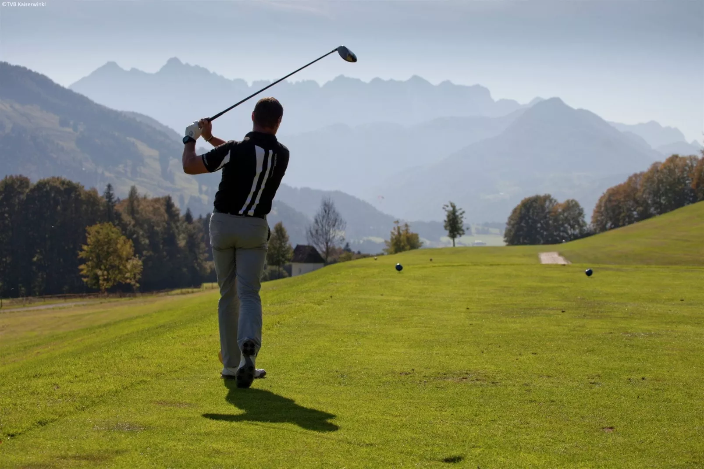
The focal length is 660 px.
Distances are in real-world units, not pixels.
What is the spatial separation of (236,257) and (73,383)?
246cm

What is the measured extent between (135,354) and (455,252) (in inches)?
2202

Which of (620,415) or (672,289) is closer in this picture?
(620,415)

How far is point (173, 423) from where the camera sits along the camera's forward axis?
6.13m

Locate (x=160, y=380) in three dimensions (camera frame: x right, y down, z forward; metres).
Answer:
(-2.35, 1.79, 8.08)

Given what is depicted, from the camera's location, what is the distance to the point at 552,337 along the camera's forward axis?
37.5ft

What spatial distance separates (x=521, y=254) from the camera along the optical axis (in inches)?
2237

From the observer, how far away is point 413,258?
50344 millimetres

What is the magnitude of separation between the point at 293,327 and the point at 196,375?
152 inches

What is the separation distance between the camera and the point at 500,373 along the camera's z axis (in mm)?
8555

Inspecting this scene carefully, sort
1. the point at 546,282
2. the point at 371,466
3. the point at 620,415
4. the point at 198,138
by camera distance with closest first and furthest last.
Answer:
the point at 371,466 < the point at 620,415 < the point at 198,138 < the point at 546,282

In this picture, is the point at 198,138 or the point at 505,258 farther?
the point at 505,258

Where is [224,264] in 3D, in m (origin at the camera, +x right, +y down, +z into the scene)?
(-1.65, 0.39, 8.54)

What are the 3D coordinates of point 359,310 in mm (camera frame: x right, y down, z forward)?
(170, 1697, 14641)

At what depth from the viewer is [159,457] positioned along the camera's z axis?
521 centimetres

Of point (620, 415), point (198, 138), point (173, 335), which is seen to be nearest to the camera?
point (620, 415)

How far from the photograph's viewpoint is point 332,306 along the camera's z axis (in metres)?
15.4

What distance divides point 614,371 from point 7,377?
8596 mm

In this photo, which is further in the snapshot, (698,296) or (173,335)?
(698,296)

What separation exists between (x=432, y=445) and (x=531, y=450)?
0.83 m

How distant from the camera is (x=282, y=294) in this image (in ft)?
69.6

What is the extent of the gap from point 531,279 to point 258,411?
1913 cm

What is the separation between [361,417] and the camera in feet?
21.4
